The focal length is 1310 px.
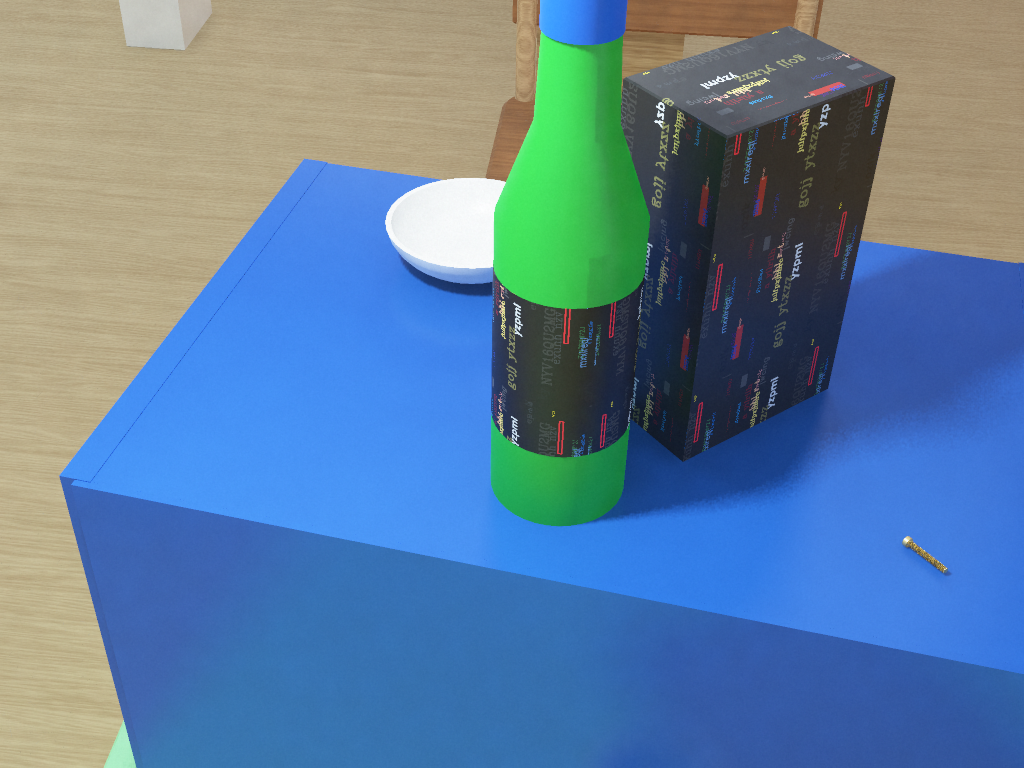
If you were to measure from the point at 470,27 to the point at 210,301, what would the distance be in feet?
8.687

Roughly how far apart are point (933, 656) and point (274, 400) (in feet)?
1.043

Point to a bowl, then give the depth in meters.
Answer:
(447, 228), 0.746 meters

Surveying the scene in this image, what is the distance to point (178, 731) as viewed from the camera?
0.683m

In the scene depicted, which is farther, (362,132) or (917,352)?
(362,132)

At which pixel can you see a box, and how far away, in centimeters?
[747, 227], 53.6 centimeters

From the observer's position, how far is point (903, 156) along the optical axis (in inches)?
107.95

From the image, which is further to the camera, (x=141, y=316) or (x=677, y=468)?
(x=141, y=316)

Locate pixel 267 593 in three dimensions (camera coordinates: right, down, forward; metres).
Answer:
(-0.111, 0.095, 0.595)

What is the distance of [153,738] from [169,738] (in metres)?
0.010

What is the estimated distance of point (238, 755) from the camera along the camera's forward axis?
68.2cm

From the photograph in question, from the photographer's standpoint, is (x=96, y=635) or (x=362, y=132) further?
(x=362, y=132)

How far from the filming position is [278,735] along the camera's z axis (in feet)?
2.172

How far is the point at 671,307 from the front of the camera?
0.566 m

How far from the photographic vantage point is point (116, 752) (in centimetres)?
82.6

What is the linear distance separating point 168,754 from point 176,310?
164.5 cm

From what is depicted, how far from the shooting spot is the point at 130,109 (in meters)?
2.838

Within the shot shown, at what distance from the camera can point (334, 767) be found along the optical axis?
66.7 centimetres

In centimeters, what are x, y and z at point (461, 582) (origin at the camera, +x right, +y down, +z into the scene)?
(-2.1, 8.4, 55.8)
